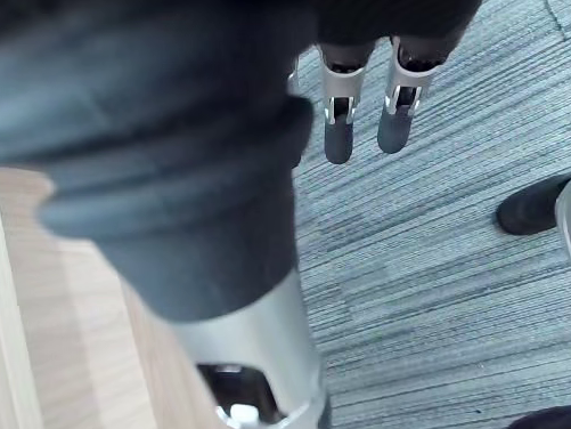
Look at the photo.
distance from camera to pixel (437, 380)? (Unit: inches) It's roughly 21.4 in from the lens.
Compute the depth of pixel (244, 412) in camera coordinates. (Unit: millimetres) Maybe 63 mm.
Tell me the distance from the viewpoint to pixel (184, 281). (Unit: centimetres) About 5.0 cm.
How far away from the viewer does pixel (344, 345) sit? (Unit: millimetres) Depth: 621 mm.
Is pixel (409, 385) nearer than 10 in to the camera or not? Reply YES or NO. NO
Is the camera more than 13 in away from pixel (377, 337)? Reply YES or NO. YES
